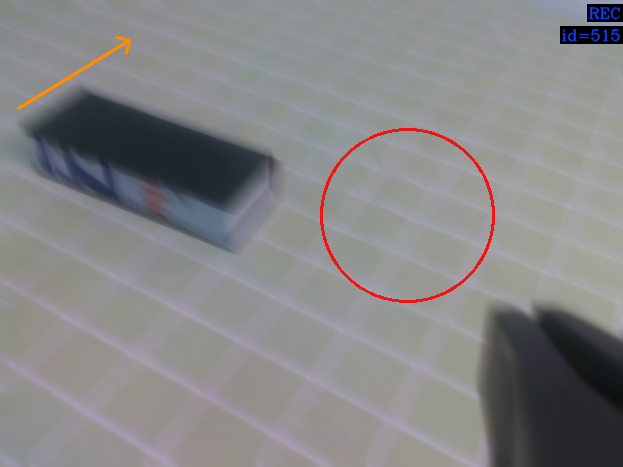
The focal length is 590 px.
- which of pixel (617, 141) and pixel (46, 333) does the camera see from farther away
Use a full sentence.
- Between pixel (617, 141) and pixel (46, 333), the object deeper in the scene is pixel (617, 141).
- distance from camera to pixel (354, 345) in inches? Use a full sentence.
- Relative to the camera, pixel (354, 345) sits at a depth of 14.1 inches.
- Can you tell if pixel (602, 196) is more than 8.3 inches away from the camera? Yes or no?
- yes
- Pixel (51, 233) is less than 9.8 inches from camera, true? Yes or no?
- no
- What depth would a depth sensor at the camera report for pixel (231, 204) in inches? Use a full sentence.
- Relative to the camera, pixel (231, 204) sits at a depth of 15.4 inches.
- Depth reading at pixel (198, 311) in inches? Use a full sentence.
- The scene depth at pixel (198, 311) is 14.5 inches.
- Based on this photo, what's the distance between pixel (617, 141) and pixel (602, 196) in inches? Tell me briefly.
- Straight-line distance, pixel (617, 141) to pixel (602, 196): 3.5 inches.
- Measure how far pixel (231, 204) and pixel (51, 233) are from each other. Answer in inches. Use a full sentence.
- As the crow flies, pixel (231, 204) to pixel (51, 233) is 5.0 inches.
